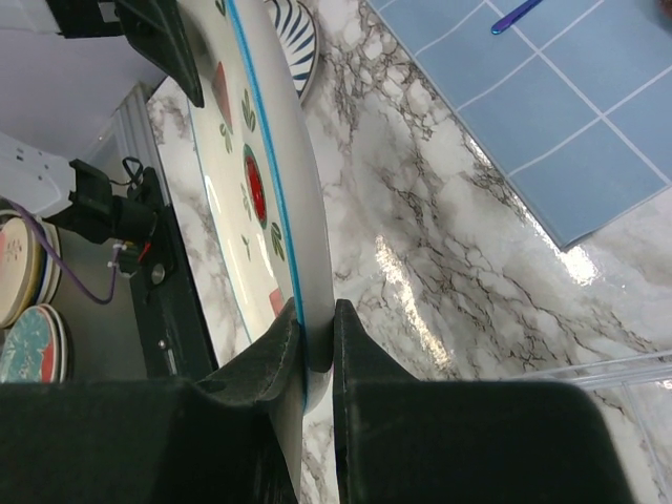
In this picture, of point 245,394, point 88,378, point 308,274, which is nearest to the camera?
point 245,394

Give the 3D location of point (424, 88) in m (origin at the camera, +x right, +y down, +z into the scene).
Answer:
(0.085, -0.164, 0.408)

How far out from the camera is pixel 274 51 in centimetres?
10.8

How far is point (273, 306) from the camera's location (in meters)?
0.211

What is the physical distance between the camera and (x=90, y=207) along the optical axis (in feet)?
1.705

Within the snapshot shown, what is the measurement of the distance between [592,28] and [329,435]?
16.68 inches

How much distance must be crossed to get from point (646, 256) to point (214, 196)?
296mm

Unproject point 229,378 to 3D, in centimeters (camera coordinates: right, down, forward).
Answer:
(-2.1, 2.4, 8.0)

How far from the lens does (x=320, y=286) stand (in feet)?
0.380

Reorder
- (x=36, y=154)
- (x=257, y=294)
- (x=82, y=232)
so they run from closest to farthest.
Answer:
(x=257, y=294), (x=36, y=154), (x=82, y=232)

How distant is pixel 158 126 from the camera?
2.237 feet

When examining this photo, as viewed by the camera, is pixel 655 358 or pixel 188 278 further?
pixel 188 278

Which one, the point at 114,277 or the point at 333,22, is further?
the point at 114,277

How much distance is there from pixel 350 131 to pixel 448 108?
0.365 ft

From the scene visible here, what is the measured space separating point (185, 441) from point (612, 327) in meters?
0.326

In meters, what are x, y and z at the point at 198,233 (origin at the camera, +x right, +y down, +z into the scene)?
(-0.194, -0.029, 0.570)

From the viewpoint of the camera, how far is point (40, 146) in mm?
777

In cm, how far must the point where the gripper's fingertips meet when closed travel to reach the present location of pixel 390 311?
24.8

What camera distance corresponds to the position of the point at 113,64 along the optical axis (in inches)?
27.60

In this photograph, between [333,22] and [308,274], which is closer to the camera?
[308,274]

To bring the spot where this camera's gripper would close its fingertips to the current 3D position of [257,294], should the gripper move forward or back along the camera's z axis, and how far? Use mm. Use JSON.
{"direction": "forward", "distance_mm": 81}

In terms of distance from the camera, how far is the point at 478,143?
0.360 metres

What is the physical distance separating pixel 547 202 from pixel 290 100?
0.278 meters

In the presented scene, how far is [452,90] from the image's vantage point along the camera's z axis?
384mm

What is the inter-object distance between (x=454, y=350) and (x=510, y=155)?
0.558 feet

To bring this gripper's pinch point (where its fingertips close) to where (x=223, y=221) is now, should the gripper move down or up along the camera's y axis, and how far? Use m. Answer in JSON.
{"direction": "up", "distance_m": 0.040}

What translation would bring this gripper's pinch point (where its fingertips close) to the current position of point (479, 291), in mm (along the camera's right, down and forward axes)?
(124, 12, 196)
